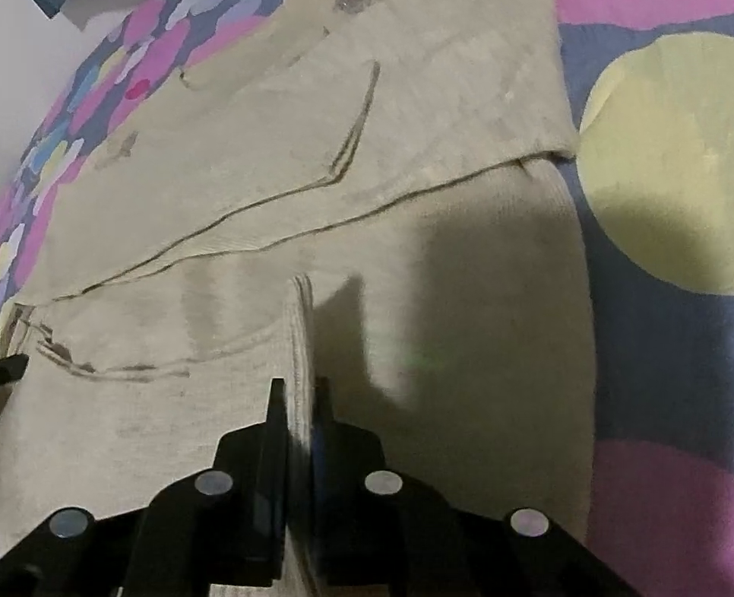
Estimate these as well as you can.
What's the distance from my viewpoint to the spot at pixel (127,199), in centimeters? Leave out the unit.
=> 29.3
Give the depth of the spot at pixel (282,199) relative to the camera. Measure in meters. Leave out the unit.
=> 0.193
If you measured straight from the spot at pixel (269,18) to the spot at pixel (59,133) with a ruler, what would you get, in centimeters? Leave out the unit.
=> 54.9
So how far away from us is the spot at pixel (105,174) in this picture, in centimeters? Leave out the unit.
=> 35.5
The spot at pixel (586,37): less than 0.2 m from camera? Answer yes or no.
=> Yes.
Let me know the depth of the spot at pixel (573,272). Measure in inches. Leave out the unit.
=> 4.5
